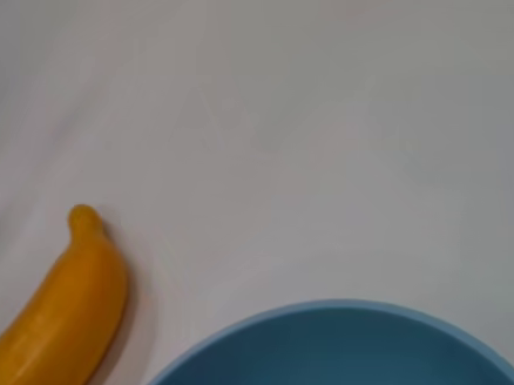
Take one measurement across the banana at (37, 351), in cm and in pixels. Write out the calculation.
Actual size ≈ 3.9 cm
Edge pixels: (6, 331), (86, 383)
Apparent size = √((86 − 6)² + (383 − 331)²) = 95 px
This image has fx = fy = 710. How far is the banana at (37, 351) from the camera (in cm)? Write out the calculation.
Distance from the camera = focal length × actual size / apparent size = 710 × 3.9 / 95 = 29.1 cm
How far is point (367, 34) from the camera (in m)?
0.36
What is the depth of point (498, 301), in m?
0.28
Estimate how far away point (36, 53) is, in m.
0.44
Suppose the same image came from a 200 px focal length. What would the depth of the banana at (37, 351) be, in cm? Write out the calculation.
Distance from the camera = focal length × actual size / apparent size = 200 × 3.9 / 95 = 8.2 cm
